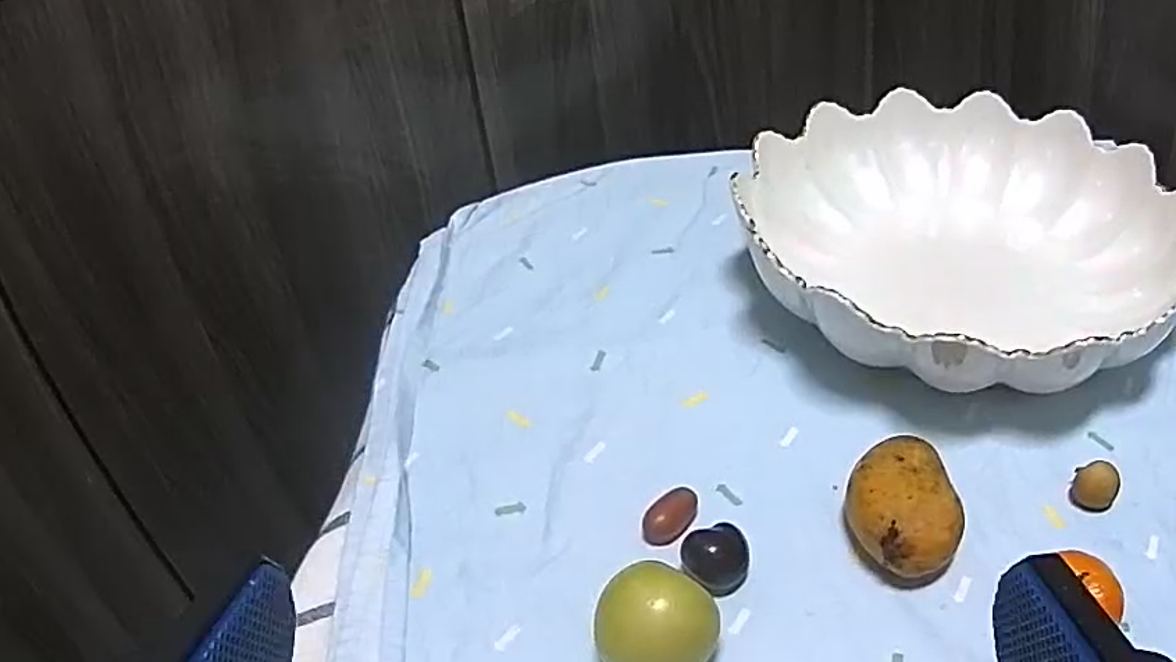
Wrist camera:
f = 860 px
Would it be a mistake to describe the mango as being to the right of the green apple in this photo?
[A] yes
[B] no
Answer:
[B] no
If only the right half of the picture were kept, would the part of the white scalloped bowl located at <975, 242> be cropped out?
[A] yes
[B] no
Answer:
[B] no
Suppose the frame gets spun around a half turn. Would the mango then be to the left or right of the green apple?
[A] right
[B] left
Answer:
[B] left
